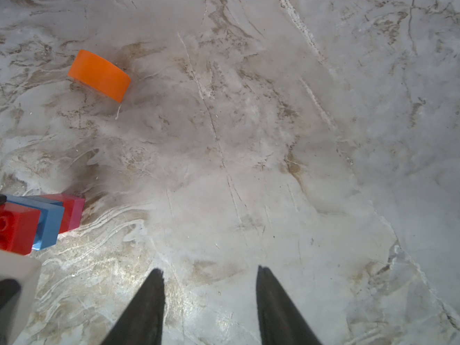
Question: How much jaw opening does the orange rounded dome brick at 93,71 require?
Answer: 3.2cm.

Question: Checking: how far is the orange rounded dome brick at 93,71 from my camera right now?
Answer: 25.5cm.

